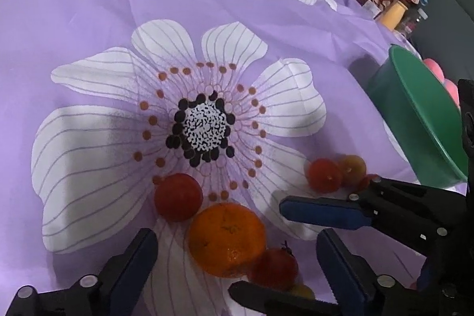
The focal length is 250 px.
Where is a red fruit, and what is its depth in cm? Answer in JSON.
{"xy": [178, 197], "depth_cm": 13.0}
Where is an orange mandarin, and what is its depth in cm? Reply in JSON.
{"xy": [226, 240], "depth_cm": 11.7}
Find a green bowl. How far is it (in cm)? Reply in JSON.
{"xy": [428, 114], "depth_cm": 31.1}
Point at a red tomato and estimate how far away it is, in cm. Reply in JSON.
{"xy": [274, 268], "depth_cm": 13.1}
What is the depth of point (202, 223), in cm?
12.1
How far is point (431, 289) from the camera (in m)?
0.071
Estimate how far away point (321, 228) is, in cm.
17.7
